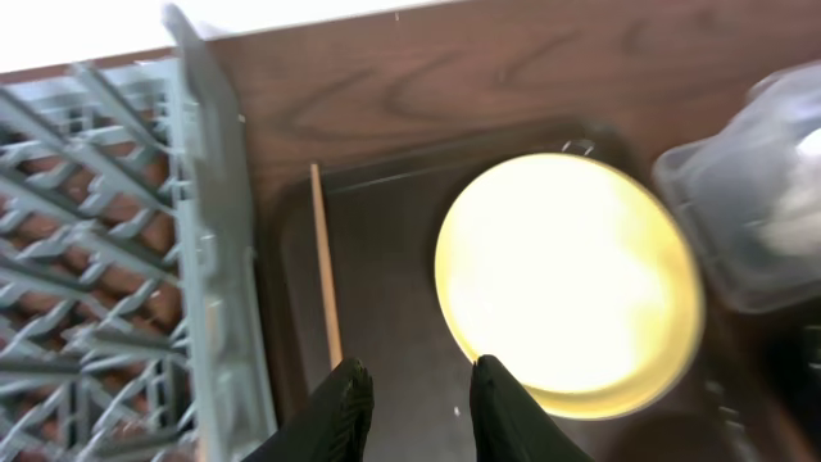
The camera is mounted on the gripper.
If the gripper were moved 300 millimeters forward, would its fingertips pass beyond the yellow plate at (568,289)? (Y/N) Y
Right or left — which way should the gripper go to back away from the grey dish rack at (135,383)? Right
Horizontally in the photo, is the path from the grey dish rack at (135,383) to the yellow plate at (568,289) to the right or to the left? Right
Relative to the photo, should the yellow plate at (568,289) be pushed down or up so it arrives at the grey dish rack at (135,383)? Down
